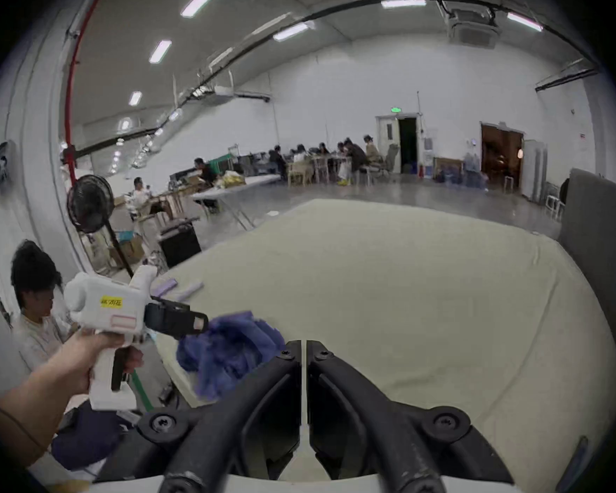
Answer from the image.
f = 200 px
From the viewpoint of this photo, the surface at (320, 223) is 113.3 centimeters away.
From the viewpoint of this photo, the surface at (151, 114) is 614.6 centimeters away.
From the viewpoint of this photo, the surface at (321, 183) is 565.4 centimeters away.
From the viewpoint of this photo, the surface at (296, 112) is 724.0 centimeters away.
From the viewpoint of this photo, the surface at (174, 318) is 27.2 centimeters away.
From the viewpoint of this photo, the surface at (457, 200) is 332.2 centimeters away.
